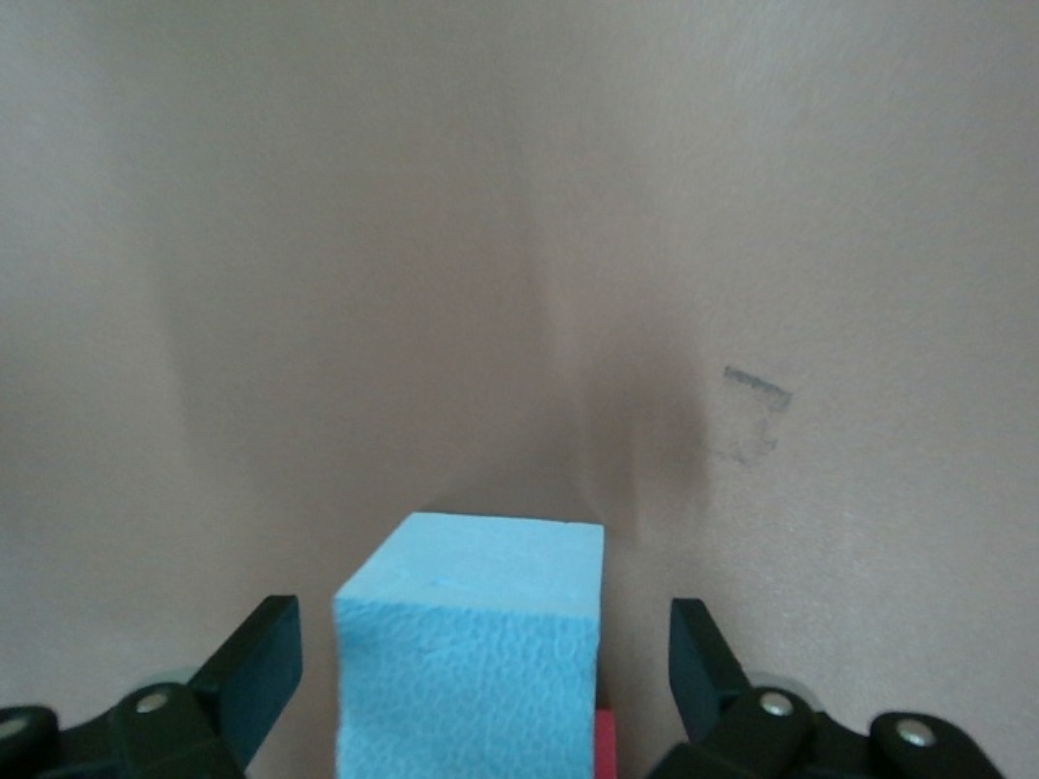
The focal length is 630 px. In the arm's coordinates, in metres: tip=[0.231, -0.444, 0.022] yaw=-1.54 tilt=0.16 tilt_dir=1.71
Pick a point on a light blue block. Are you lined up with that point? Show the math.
Light blue block: at (466, 624)
Where the gripper would land: (485, 634)
Offset right in the picture: about 0.003 m
Offset up in the picture: about 0.017 m
Picture right, in the arm's axes = (cos(yaw), sin(yaw)) = (cos(-1.54), sin(-1.54)) = (0.031, -1.000)
Picture up, in the arm's axes = (-sin(yaw), cos(yaw)) = (1.000, 0.031)
Move = offset right * picture right + offset up * picture up = 0.003 * (0.031, -1.000) + 0.017 * (1.000, 0.031) = (0.017, -0.002) m
Goal = tip + move = (0.231, -0.444) + (0.017, -0.002) = (0.248, -0.446) m
Length of the move = sqrt(0.017^2 + (-0.002)^2) = 0.017 m
Lined up (within 0.02 m)? 0.017 < 0.02, so yes
